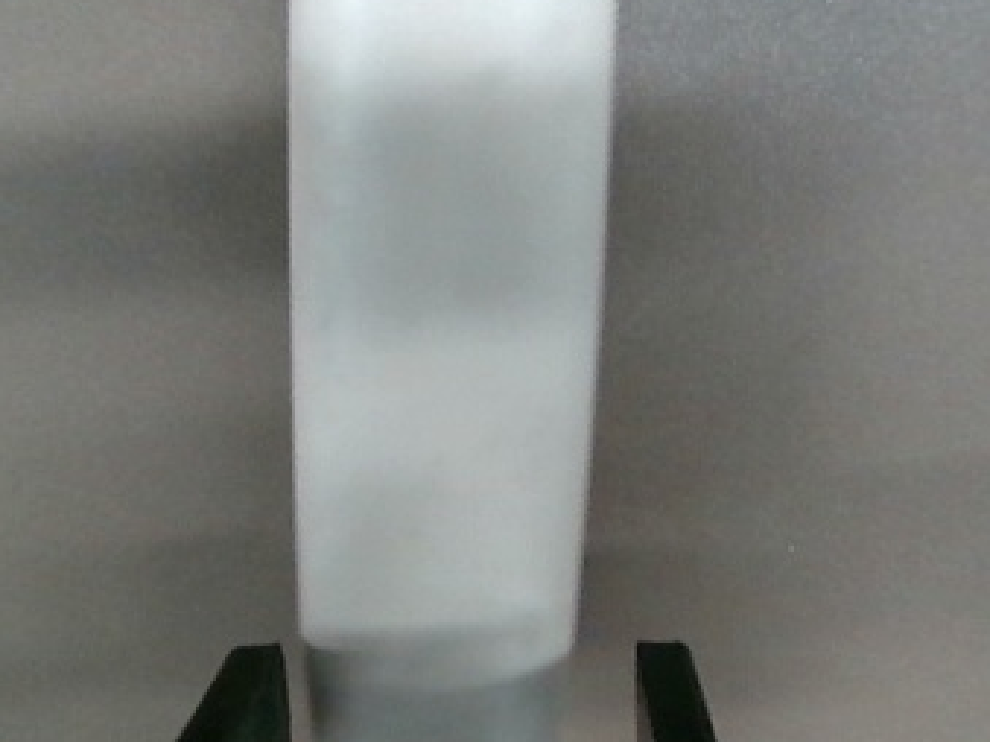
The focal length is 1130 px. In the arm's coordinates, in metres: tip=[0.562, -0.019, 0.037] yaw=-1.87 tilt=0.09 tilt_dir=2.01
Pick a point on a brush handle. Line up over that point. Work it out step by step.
Brush handle: pixel (445, 258)
Where the gripper would land: (458, 699)
Error right in the image ≈ 0.002 m
Error up in the image ≈ 0.068 m
Image right, in the arm's axes = (cos(yaw), sin(yaw)) = (cos(-1.87), sin(-1.87)) = (-0.295, -0.956)
Image up, in the arm's axes = (-sin(yaw), cos(yaw)) = (0.956, -0.295)
Move = error right × image right + error up × image up = 0.002 × (-0.295, -0.956) + 0.068 × (0.956, -0.295) = (0.064, -0.022) m
Target = tip + move = (0.562, -0.019) + (0.064, -0.022) = (0.626, -0.041) m
Length of the move = √(0.064² + (-0.022)²) = 0.068 m
Lined up already (within 0.02 m)? 0.068 ≥ 0.02, so no
